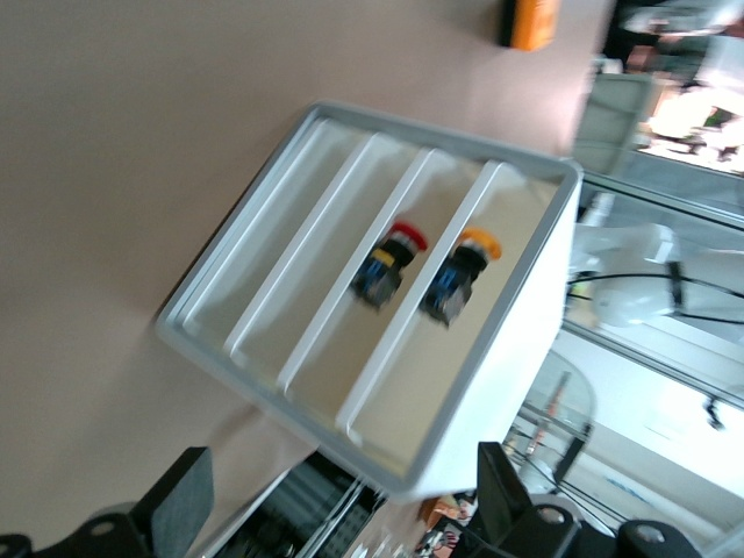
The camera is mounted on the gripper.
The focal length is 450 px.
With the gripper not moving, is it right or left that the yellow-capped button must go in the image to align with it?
left
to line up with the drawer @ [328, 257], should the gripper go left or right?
left
